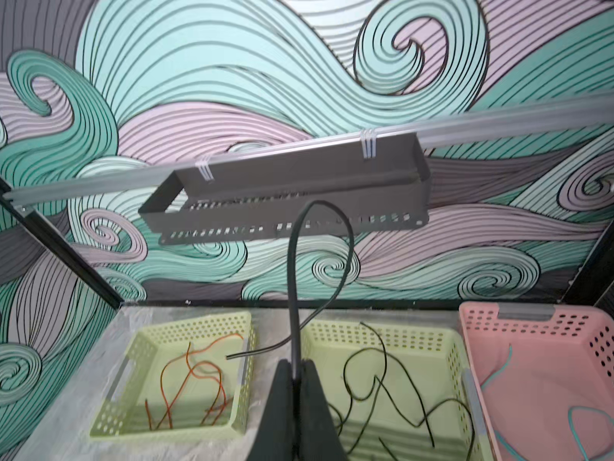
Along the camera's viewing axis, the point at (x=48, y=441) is 21.5 in out.
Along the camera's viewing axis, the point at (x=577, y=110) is 12.9 in out.
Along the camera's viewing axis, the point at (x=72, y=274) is 28.2 in out.
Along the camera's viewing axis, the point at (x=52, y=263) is 26.4 in out.
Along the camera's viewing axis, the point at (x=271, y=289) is 27.5 in out.
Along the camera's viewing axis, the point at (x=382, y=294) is 25.4 in out.
